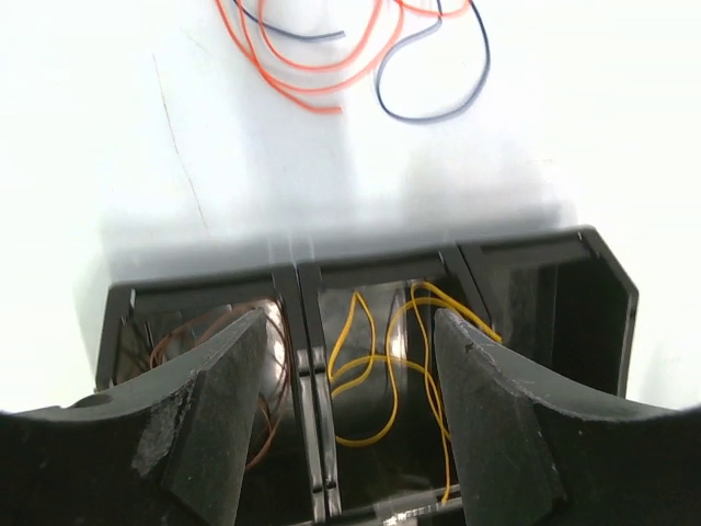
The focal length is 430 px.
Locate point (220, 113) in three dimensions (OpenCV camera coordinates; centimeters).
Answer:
(-9.1, -10.5, 29.1)

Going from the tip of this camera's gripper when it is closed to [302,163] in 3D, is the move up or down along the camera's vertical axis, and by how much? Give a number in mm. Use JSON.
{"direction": "up", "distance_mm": 92}

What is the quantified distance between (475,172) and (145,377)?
0.31 meters

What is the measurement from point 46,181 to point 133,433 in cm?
28.6

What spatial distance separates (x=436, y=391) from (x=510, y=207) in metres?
0.17

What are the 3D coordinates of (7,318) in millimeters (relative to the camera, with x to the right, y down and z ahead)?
(-239, 36, 292)

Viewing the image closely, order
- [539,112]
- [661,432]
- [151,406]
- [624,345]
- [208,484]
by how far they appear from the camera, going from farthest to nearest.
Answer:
[539,112] → [624,345] → [208,484] → [151,406] → [661,432]

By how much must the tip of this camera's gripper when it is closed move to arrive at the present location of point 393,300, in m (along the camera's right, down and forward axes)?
(0.034, 0.010, 0.202)

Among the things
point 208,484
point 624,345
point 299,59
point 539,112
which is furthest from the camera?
point 539,112

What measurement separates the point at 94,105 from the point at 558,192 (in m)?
0.36

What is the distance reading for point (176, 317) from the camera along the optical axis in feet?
0.98

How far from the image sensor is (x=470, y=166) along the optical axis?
343 mm

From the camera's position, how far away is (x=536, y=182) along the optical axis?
14.15 inches

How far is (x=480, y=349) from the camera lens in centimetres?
10.5

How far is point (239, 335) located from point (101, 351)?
17.9 cm

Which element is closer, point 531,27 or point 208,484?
point 208,484

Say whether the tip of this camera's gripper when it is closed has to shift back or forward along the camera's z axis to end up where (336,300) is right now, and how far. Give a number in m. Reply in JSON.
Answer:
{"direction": "forward", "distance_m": 0.189}

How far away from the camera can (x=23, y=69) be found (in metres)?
0.26

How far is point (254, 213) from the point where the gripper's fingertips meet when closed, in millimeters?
187

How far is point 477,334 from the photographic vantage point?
0.386 feet

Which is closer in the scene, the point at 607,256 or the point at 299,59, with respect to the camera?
the point at 299,59

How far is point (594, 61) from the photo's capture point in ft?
1.13

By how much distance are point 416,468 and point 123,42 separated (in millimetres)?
365

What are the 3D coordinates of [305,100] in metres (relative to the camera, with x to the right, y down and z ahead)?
(-0.035, -0.117, 0.302)

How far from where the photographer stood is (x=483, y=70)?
0.33 meters

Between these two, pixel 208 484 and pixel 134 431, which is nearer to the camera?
pixel 134 431

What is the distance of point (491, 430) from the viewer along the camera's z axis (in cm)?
9.1
